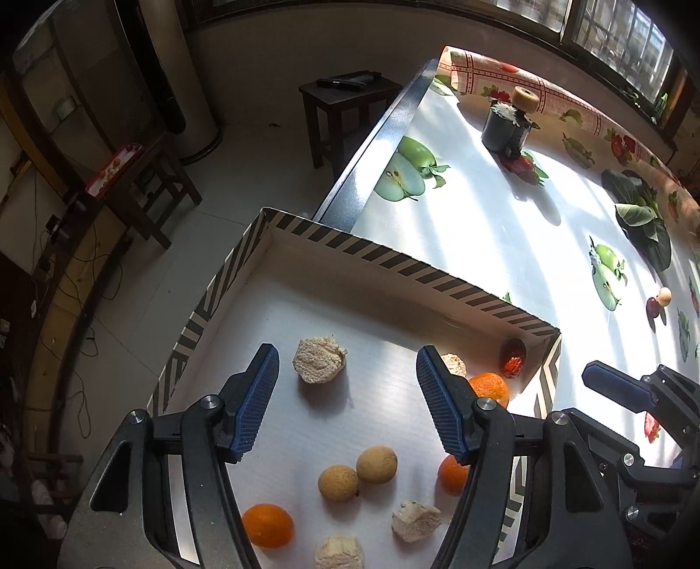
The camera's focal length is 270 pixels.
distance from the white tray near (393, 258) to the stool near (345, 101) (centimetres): 93.7
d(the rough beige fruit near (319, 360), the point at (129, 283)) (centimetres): 141.4
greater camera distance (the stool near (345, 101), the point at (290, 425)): stool near (345, 101)
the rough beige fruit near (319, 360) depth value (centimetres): 14.9
